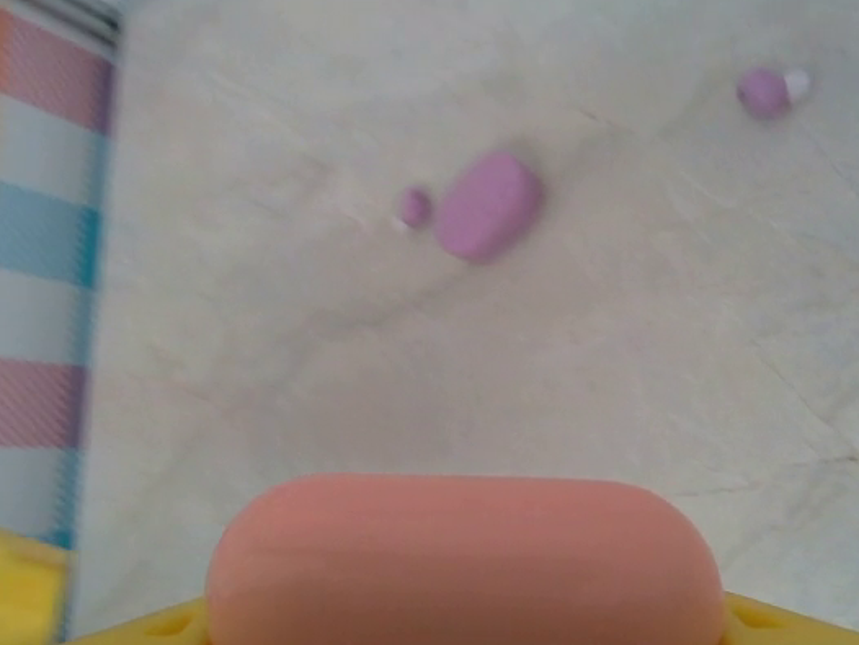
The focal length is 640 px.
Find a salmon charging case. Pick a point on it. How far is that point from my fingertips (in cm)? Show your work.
Where the fingertips would meet: pixel (459, 624), depth ≈ 9.3 cm
Salmon charging case: pixel (412, 624), depth ≈ 6.6 cm
Forward = object depth − fingertip depth = 6.6 − 9.3 = -2.7 cm
Right of the fingertips ≈ -0.5 cm
Down from the fingertips ≈ -1.0 cm
Total distance = √(forward² + right² + down²) = √((-2.7)² + (-0.5)² + (-1.0)²) = 2.9 cm
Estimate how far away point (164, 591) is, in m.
0.508
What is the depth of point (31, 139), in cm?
65.7
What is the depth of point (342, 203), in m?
0.428
